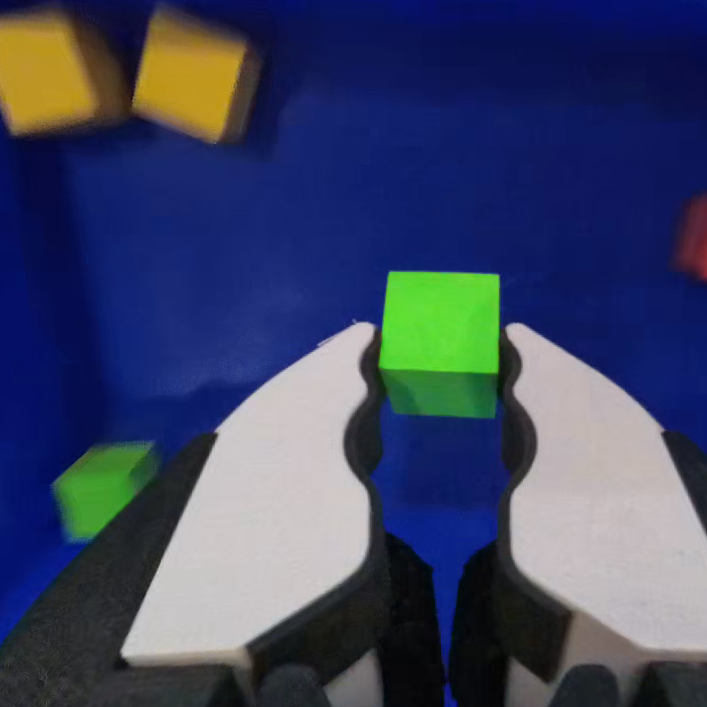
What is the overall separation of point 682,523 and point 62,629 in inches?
3.03

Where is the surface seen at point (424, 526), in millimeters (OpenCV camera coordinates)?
(33, 75, 241)

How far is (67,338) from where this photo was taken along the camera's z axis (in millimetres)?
235

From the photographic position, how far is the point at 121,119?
20.4 cm

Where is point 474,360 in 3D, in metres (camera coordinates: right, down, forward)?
(0.026, 0.002, 0.115)

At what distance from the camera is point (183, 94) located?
17.7 cm

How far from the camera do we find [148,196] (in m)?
0.214

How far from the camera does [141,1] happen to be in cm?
19.1

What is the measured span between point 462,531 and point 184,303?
0.143 meters

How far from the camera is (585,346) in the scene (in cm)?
21.9

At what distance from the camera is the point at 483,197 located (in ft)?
0.666

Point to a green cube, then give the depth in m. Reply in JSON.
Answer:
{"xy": [440, 341], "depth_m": 0.119}

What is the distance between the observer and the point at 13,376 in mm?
219
